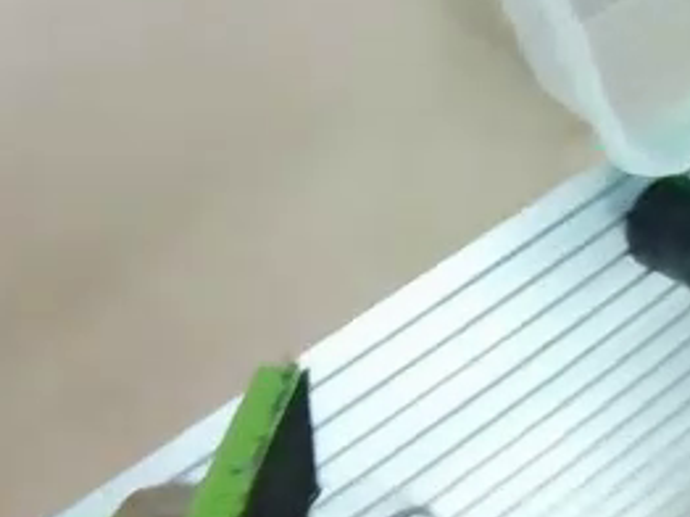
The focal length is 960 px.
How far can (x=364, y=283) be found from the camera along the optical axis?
502mm

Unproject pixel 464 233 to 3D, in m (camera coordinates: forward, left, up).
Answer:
(0.512, -0.064, 0.013)

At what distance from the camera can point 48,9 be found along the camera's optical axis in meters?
0.403

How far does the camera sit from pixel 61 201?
1.421 feet

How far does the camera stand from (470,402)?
28.78 inches

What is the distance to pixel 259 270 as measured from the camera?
1.568ft

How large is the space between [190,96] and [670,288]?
1.596 feet

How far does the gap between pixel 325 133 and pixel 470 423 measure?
0.348 meters

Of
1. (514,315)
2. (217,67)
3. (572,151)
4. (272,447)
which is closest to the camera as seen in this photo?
(272,447)

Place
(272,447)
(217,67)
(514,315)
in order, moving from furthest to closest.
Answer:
1. (514,315)
2. (217,67)
3. (272,447)

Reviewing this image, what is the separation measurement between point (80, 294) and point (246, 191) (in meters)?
0.095

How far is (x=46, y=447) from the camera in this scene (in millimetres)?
470

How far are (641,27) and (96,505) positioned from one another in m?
0.467

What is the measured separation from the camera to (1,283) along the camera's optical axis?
1.430ft

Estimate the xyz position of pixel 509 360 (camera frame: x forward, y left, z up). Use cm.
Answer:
(73.2, -12.6, -7.9)

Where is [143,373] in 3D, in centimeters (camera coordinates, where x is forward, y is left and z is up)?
(47.5, 10.2, -5.8)

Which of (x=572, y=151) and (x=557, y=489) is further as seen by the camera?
(x=557, y=489)

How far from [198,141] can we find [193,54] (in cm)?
4.1

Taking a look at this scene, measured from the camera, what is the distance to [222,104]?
444 mm

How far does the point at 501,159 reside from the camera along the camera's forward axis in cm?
50.4

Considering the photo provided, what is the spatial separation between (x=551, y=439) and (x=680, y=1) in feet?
1.308

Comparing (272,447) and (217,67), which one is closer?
(272,447)
